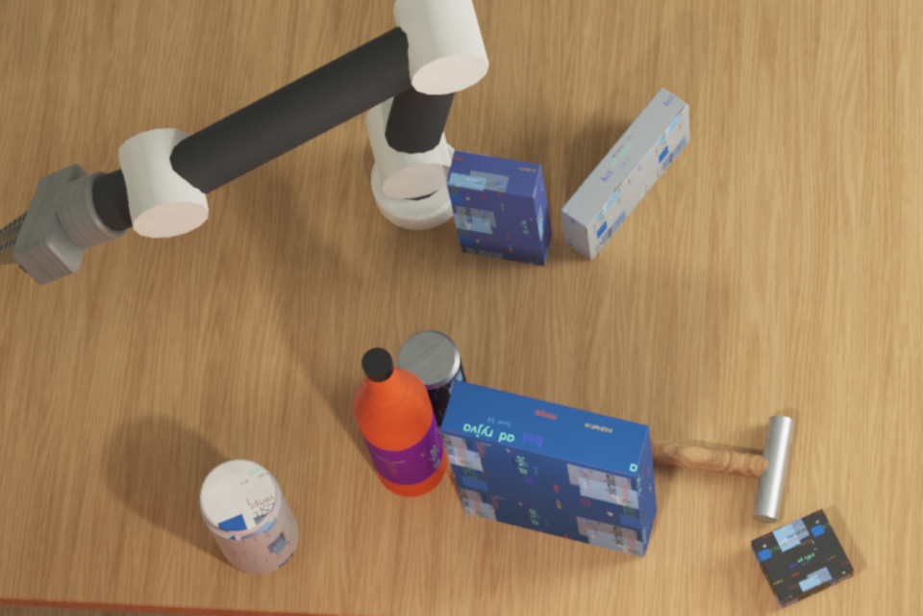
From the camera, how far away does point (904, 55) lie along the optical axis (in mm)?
3036

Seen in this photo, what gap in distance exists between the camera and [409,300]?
298.1cm

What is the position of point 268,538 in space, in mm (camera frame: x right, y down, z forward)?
(-196, 235, 2787)

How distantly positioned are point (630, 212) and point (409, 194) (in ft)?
0.81

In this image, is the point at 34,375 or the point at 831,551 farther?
the point at 34,375

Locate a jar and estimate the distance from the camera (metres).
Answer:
(248, 516), 2.749 metres

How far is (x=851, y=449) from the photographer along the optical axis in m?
2.87

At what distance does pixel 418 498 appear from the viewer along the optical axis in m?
2.90

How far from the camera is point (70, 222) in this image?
9.252ft

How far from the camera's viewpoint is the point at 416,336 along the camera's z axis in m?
2.83

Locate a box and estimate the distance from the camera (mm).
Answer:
(802, 558), 2801 mm

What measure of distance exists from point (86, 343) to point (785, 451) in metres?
0.77

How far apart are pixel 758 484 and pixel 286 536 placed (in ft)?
1.62

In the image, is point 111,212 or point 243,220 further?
point 243,220

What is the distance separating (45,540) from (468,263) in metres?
0.55

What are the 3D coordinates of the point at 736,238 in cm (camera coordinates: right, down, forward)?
(29.9, -7.6, 297.2)

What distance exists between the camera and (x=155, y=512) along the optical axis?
9.569 ft

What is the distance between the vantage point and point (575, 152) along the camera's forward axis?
3029 millimetres
